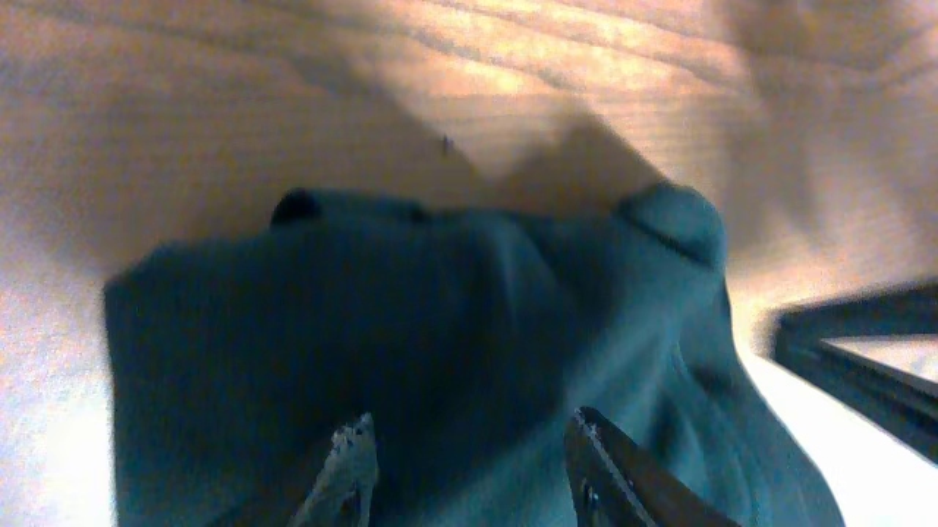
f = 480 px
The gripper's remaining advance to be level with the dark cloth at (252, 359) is 33 millimeters.
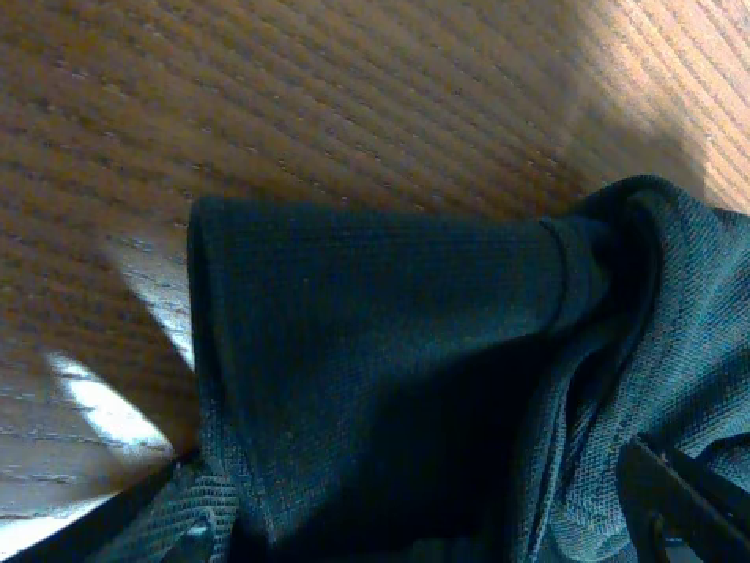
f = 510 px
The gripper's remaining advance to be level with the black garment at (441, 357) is 7 millimeters.
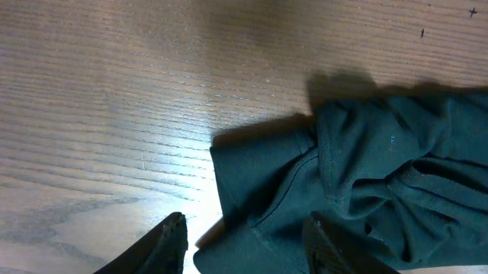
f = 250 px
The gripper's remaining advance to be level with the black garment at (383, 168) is 66 millimeters.
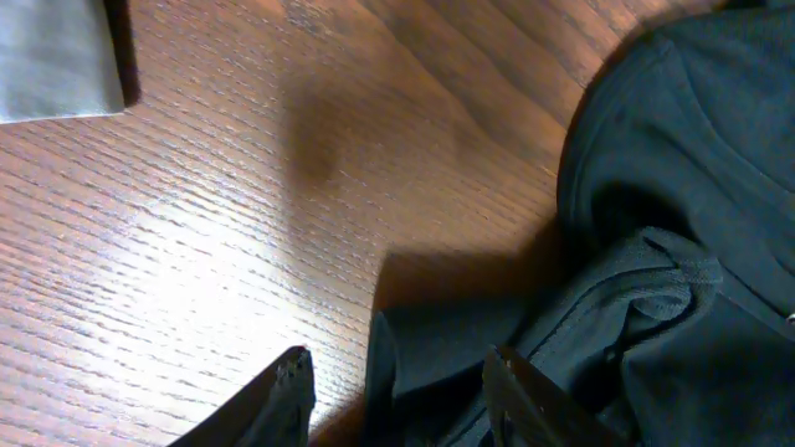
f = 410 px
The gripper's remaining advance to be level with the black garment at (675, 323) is 63 millimeters.
